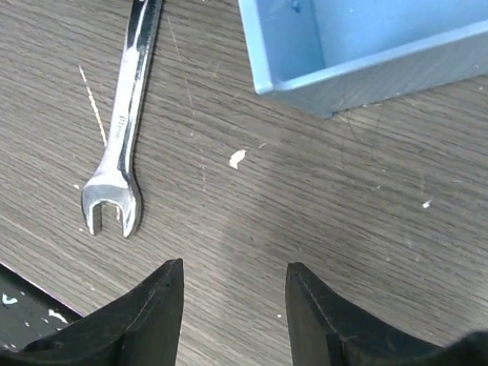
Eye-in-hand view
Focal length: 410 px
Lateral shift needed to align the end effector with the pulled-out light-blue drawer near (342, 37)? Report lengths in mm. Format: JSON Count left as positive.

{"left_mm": -42}

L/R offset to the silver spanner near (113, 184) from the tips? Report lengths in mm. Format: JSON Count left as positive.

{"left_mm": 61}

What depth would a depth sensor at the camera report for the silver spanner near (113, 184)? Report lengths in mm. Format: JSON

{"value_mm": 206}

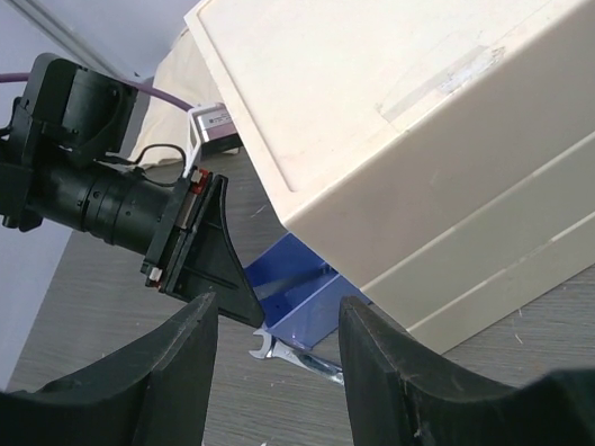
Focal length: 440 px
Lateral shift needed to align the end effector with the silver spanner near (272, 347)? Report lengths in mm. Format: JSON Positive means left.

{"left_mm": 8}

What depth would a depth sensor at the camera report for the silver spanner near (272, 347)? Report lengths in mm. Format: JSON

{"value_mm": 451}

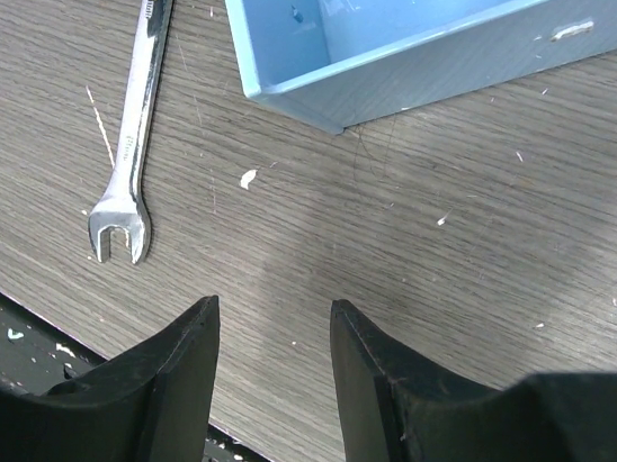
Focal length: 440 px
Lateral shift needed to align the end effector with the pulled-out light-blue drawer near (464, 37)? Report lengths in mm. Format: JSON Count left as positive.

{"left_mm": -41}

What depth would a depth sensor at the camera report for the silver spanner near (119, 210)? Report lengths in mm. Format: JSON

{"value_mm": 210}

